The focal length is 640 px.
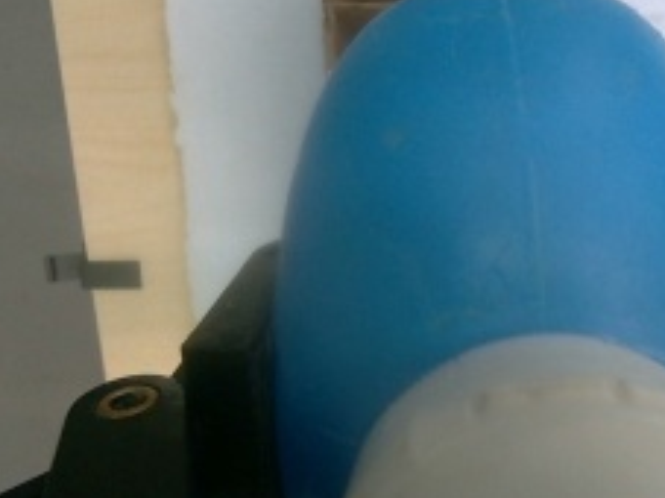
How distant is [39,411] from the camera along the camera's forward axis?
4.226ft

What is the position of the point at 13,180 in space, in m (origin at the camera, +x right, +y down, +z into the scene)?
(-0.552, -0.122, 1.205)

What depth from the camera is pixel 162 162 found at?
1.565 ft

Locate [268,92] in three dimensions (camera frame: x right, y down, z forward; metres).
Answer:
(-0.042, -0.107, 0.442)

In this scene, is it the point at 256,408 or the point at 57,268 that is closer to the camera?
the point at 256,408

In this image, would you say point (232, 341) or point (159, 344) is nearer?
point (232, 341)

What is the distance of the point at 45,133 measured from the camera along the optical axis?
117.8cm

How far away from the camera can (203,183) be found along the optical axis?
46.2 centimetres

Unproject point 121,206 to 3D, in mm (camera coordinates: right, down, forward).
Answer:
(-151, -31, 490)

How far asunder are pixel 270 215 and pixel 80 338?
0.906 metres

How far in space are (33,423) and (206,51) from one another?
42.38 inches

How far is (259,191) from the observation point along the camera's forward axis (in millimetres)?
456

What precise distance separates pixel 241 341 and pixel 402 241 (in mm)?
23

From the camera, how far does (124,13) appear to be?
1.510ft

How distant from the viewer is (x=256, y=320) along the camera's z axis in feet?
0.265

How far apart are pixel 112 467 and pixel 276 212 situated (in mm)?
396

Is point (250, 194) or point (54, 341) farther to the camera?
point (54, 341)

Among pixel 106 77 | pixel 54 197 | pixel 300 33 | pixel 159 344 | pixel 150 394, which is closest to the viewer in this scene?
pixel 150 394

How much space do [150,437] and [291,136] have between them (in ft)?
1.279

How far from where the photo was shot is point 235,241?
466mm

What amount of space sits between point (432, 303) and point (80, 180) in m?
0.471

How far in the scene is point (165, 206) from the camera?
48.3 centimetres

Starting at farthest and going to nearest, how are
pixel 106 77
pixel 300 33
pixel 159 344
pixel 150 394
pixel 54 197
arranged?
pixel 54 197 > pixel 159 344 > pixel 106 77 > pixel 300 33 > pixel 150 394
